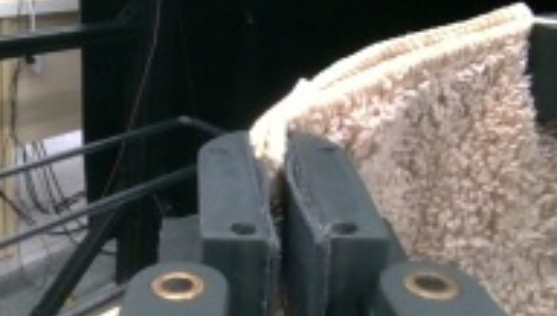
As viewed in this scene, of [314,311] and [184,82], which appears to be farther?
[184,82]

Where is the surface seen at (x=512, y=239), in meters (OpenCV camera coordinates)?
(0.063, 0.022, 0.181)

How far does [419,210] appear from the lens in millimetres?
173

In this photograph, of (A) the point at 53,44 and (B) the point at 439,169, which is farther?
(A) the point at 53,44

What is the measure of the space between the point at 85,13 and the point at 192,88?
1.007 ft

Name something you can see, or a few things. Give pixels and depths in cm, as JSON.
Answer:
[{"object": "towel", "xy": [445, 166], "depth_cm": 17.2}]

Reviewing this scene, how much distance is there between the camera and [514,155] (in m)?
0.17

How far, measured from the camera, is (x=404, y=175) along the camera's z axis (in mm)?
166

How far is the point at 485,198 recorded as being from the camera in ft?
0.58

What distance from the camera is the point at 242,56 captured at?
1.47 m

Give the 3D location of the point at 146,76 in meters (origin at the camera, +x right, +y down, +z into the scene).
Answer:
(-0.295, -0.180, 1.371)

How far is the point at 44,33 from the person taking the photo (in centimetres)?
116.2

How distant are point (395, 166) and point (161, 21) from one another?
4.106 ft

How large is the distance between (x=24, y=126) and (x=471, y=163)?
1.59 meters

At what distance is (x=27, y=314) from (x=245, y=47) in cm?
83.3

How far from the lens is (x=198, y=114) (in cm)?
151.2

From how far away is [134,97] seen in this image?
4.554ft

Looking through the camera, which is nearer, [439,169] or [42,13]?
[439,169]
